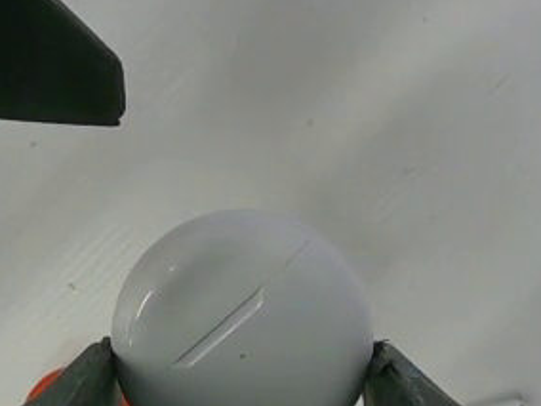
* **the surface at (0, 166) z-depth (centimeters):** 34
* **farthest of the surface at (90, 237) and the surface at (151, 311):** surface at (90, 237)
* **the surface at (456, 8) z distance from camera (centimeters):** 29
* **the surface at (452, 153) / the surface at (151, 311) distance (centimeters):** 18
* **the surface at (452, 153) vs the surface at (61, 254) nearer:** surface at (452, 153)
